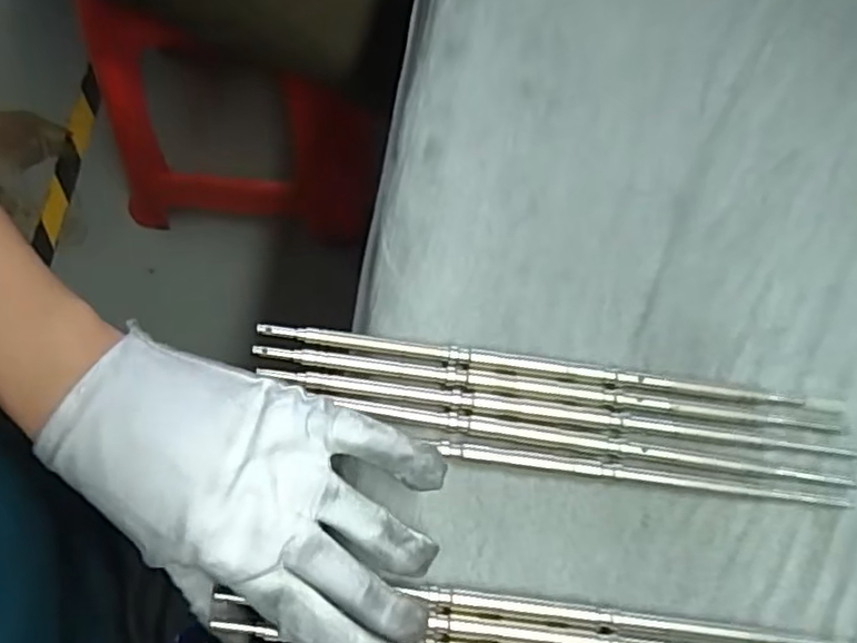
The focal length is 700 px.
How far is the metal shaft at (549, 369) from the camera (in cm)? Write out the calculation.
Opposite edges: (257, 333), (845, 416)
True size ≈ 26.2 cm
Size in the image = √((845 − 257)² + (416 − 333)²) = 594 px
Distance = focal length × true size ÷ size in the image = 700 × 26.2 ÷ 594 = 30.9 cm
